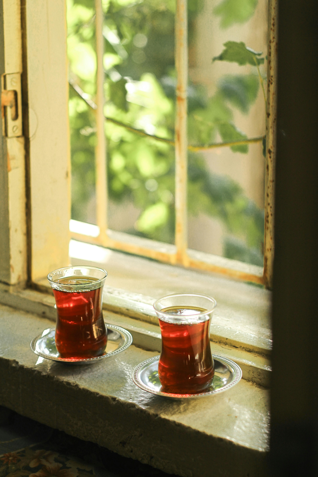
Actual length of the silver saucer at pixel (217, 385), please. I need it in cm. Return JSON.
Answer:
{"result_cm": 11.1}
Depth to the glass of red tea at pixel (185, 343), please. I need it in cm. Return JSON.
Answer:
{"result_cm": 79.6}
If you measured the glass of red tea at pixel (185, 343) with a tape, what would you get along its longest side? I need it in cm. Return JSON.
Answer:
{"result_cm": 9.9}
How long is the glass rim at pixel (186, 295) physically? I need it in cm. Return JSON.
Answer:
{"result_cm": 6.2}
